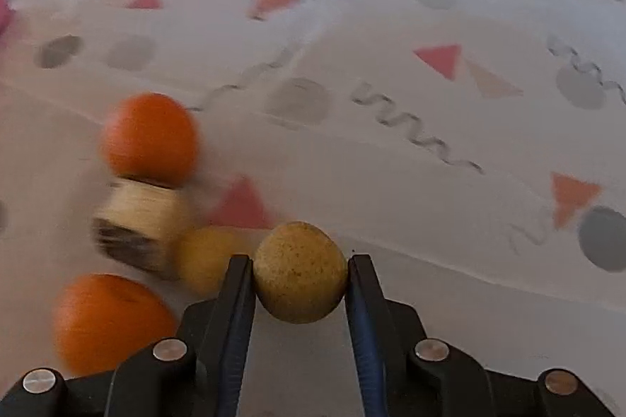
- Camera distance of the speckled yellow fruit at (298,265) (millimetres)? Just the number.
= 106
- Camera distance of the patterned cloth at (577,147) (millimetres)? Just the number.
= 168
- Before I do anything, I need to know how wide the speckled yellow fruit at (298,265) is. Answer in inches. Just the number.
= 1.0
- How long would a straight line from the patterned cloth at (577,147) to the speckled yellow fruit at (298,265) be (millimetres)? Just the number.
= 144
